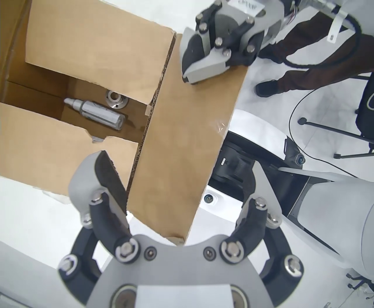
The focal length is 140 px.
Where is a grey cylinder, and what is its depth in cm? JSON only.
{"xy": [93, 112], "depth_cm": 30.1}
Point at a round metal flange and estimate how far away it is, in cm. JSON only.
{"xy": [115, 97], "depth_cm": 34.1}
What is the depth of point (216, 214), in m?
0.748
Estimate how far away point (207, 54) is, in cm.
16.3
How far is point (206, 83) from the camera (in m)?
0.180
